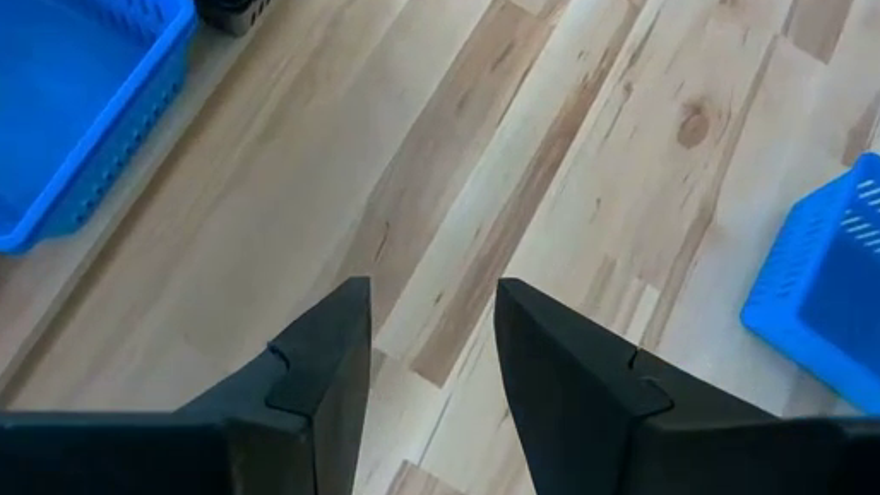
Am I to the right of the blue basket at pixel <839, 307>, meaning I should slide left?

Nope

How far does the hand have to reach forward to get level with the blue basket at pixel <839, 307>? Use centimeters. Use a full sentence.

The gripper's remaining advance to be level with the blue basket at pixel <839, 307> is 20.2cm.

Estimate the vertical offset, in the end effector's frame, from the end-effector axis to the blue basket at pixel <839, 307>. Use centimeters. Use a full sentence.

On the wrist cam picture, the blue basket at pixel <839, 307> is away from where the fingers aim, vertically, by 11.7cm down.

